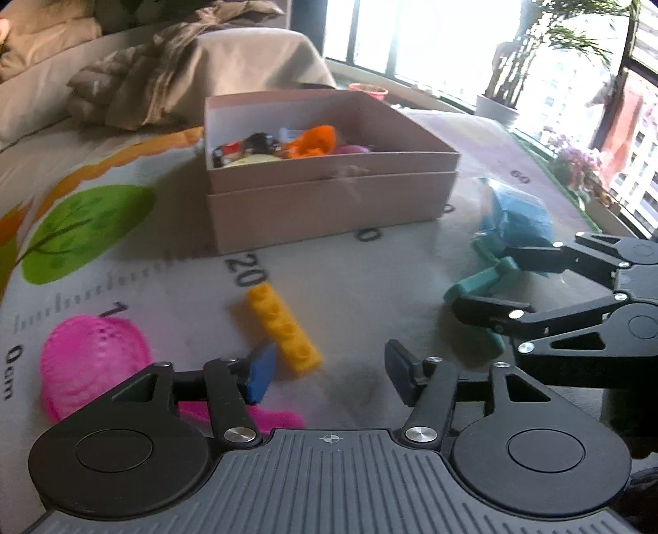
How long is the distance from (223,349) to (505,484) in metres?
0.15

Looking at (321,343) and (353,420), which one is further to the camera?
(321,343)

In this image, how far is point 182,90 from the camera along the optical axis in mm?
495

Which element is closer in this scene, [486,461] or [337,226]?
[486,461]

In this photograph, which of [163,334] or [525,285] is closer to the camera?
[163,334]

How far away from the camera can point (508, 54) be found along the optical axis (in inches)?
50.70

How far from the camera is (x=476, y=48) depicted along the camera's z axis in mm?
1782

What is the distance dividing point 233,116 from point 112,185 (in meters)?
0.16

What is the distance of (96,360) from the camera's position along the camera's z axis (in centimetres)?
11.4

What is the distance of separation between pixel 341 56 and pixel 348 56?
15.4cm

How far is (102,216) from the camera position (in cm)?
23.4

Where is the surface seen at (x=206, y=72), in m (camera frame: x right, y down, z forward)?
(-0.246, -0.396, 0.486)

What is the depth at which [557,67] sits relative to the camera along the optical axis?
1309 mm

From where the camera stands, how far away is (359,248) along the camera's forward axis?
234mm

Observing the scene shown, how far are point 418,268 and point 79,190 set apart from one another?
367 millimetres

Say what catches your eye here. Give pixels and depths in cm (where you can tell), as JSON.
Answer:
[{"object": "pink mesh toy", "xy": [91, 362]}, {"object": "pink open box", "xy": [329, 205], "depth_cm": 21.6}, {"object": "yellow brick", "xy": [284, 325], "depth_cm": 17.0}]

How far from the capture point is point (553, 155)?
1.32 metres

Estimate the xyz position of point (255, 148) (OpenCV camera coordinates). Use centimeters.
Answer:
(-7.2, -12.0, 27.8)
